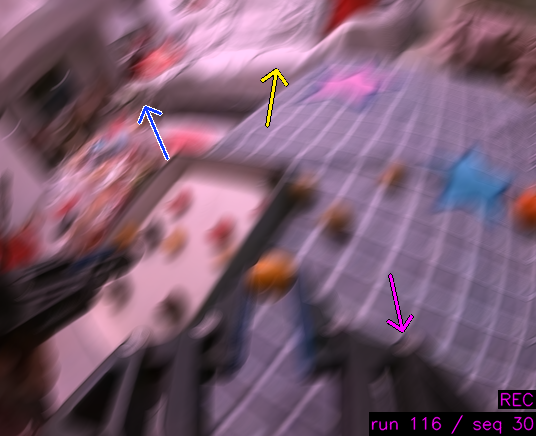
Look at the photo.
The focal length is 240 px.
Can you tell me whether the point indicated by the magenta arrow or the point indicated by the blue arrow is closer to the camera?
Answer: The point indicated by the magenta arrow.
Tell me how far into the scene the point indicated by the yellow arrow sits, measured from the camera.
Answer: 1063 mm.
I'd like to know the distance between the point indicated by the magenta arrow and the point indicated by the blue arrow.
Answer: 2940 mm.
